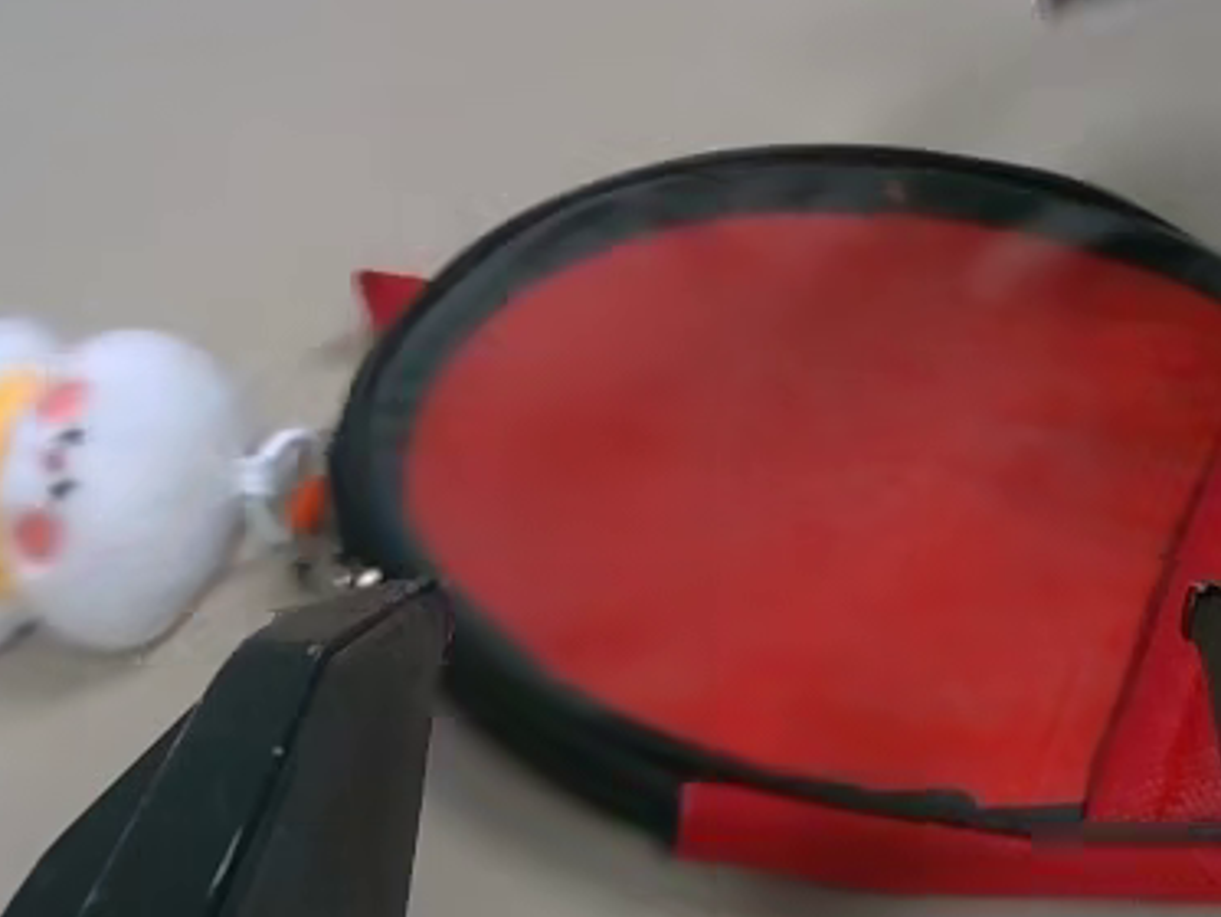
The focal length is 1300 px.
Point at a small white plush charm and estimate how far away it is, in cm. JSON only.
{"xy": [31, 476], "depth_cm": 20.3}
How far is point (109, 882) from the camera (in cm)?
6.2
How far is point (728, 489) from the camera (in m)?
0.227
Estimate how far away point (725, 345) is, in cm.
25.6
